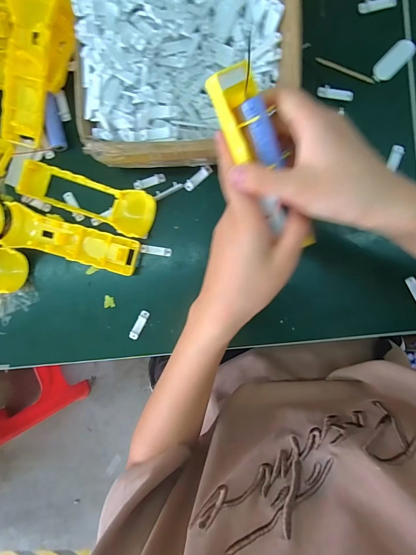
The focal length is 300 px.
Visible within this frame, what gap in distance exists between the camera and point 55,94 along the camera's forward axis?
368mm

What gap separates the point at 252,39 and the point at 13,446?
1.545 meters

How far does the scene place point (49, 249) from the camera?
1.189 ft

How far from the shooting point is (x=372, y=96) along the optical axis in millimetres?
344

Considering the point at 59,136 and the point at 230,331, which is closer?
the point at 230,331

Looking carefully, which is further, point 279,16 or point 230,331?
point 279,16

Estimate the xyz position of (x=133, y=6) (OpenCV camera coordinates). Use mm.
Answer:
(-68, -248, 280)

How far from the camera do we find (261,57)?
0.306 m

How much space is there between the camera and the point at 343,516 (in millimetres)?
196

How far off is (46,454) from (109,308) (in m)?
1.168

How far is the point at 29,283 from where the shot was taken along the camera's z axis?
0.385 metres

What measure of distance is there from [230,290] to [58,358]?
0.884ft

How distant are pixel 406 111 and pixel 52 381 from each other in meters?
1.139

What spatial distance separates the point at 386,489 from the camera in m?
0.192

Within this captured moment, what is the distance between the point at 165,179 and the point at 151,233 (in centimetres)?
6.7

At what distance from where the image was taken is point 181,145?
11.22 inches

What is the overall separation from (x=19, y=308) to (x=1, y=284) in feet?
0.135

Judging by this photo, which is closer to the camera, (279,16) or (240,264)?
(240,264)

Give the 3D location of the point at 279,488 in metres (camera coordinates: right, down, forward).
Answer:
(0.055, 0.162, 0.233)

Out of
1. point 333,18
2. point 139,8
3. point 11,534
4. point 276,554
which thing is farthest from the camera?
point 11,534

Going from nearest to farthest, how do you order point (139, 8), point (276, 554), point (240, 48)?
point (276, 554) → point (139, 8) → point (240, 48)

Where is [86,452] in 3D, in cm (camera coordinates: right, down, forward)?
(-47.9, 68.5, 119.6)

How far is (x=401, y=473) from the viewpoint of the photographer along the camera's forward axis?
0.660 ft
